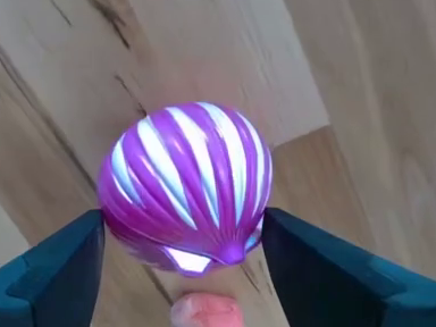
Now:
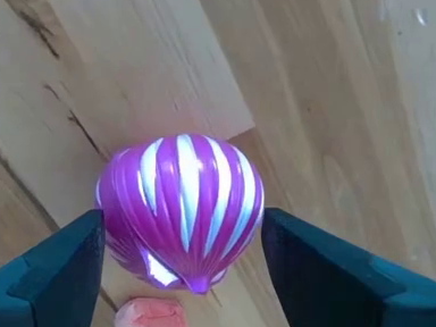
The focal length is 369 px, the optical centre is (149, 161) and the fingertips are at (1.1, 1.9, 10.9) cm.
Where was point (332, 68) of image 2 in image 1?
[421, 63]
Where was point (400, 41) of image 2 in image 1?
out of view
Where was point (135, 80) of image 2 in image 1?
[206, 71]
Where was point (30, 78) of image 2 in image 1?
[100, 68]
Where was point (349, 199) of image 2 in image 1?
[429, 204]
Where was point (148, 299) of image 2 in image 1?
[204, 294]
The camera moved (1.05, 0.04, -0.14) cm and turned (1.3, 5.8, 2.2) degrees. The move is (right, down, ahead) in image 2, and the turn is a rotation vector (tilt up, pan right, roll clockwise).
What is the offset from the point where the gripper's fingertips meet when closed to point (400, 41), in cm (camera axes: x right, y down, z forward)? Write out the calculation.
In image 1: out of view, so can't triangulate
Depth by eye ~ 12.5 cm
Right of the camera = (x - centre x) * depth / focal length = (400 - 149) * 12.5 / 369 = 8.5 cm
Down from the camera = (y - centre y) * depth / focal length = (41 - 161) * 12.5 / 369 = -4.1 cm
Offset = (right, down, depth) - fingertips = (8.5, -4.1, 12.5) - (1.1, 1.9, 10.9) = (7.4, -6.0, 1.6) cm
Would closing now pinch that exact spot? no
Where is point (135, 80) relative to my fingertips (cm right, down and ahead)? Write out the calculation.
In image 1: (206, 71)
Lens distortion: small
Corrected for the turn = (206, 71) rotated by (-1.3, -5.8, -2.2) degrees = (165, 79)
Parallax in x = 165 - 135 = 30 px
Pixels from centre = 165 - 149 = 16 px
Depth = (focal length * move right - pixels from centre * move ahead) / parallax = (369 * 1.05 - 16 * (-0.14)) / 30 = (387.45 - (-2.24)) / 30 = 389.69 / 30 = 13.0 cm
Right of the camera = (x - centre x) * depth / focal length = (135 - 149) * 13.0 / 369 = -0.5 cm
Down from the camera = (y - centre y) * depth / focal length = (80 - 161) * 13.0 / 369 = -2.9 cm
Offset = (right, down, depth) - fingertips = (-0.5, -2.9, 13.0) - (1.1, 1.9, 10.9) = (-1.6, -4.8, 2.1) cm
Would closing now pinch that exact spot? no
